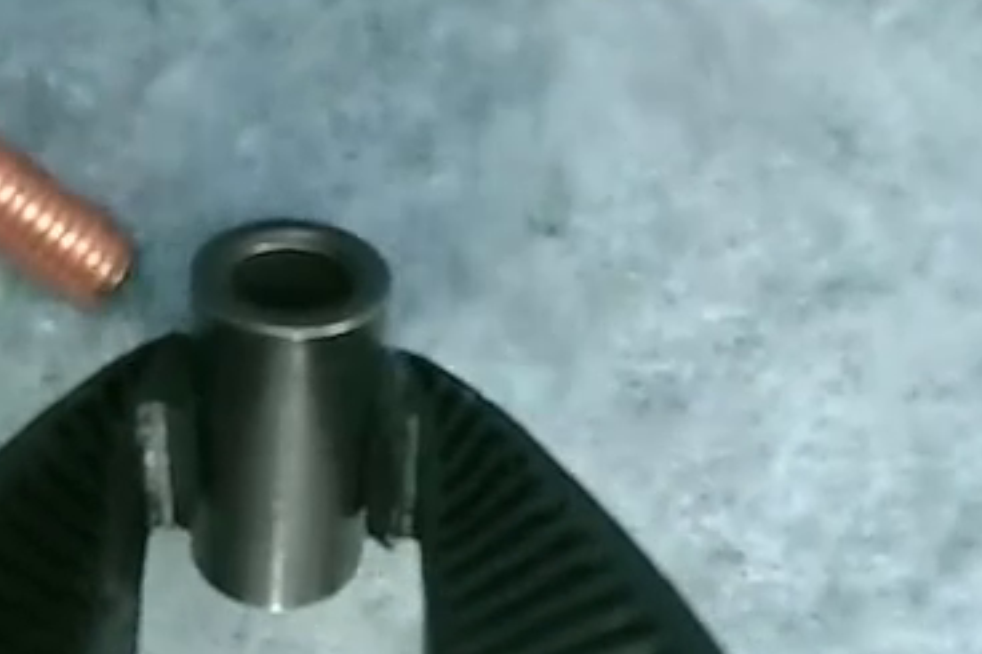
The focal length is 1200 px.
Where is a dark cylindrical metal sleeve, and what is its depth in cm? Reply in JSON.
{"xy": [305, 385], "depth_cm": 10.8}
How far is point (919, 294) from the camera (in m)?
0.121
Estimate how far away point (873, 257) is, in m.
0.119
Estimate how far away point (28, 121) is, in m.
0.116
